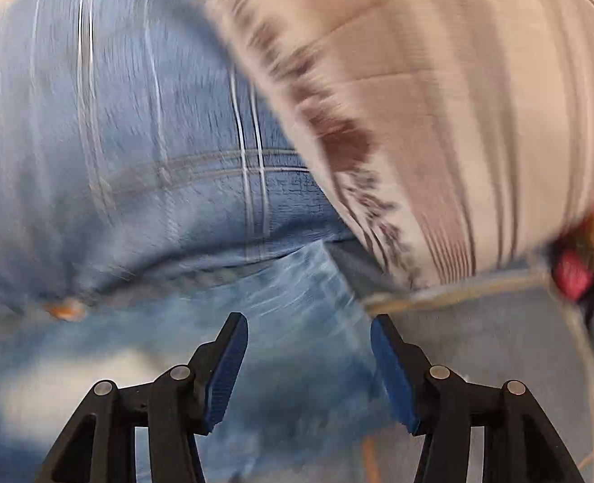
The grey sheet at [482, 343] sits 7 inches from the camera.
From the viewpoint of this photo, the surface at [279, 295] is 10 inches away.
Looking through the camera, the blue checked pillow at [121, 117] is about 7 inches away.
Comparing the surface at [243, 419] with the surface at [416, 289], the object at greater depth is the surface at [416, 289].
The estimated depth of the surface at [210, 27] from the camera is 6 inches.
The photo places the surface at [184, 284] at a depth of 10 inches.
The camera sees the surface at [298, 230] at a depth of 10 inches.
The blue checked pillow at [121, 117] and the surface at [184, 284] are 7 inches apart.
